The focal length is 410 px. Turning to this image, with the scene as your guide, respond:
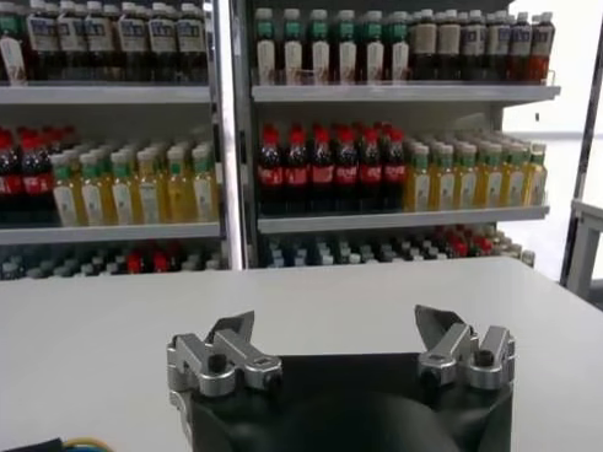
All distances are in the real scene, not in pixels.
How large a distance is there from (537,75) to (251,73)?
82.4cm

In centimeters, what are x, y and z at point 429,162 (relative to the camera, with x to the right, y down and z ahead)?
(37.8, -18.6, 118.1)

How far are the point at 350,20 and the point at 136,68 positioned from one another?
22.70 inches

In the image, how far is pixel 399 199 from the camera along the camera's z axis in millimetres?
1193

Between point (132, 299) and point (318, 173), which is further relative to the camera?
point (318, 173)

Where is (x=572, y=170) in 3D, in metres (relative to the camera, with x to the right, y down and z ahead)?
(1.241, -0.256, 1.776)

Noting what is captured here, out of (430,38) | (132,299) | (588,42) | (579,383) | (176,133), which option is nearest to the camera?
(579,383)

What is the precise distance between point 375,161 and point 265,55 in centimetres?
40.7

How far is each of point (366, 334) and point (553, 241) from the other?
5.879 ft

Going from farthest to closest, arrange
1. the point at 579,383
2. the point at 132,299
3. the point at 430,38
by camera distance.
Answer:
the point at 430,38 → the point at 132,299 → the point at 579,383

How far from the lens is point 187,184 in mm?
1135

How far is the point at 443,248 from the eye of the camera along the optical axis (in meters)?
1.282

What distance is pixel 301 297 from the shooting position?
540mm

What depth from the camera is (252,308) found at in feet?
1.685

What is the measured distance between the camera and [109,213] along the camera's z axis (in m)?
1.141

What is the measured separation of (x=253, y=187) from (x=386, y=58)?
51.4 cm

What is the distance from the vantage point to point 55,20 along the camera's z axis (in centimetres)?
104.5

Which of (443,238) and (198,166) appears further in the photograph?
(443,238)

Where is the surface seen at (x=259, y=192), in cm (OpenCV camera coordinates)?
(-11.6, -9.5, 116.1)

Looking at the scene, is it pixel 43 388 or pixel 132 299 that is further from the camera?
pixel 132 299

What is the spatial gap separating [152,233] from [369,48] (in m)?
0.771

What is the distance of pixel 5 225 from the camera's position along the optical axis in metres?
1.125

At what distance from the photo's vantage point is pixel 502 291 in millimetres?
539
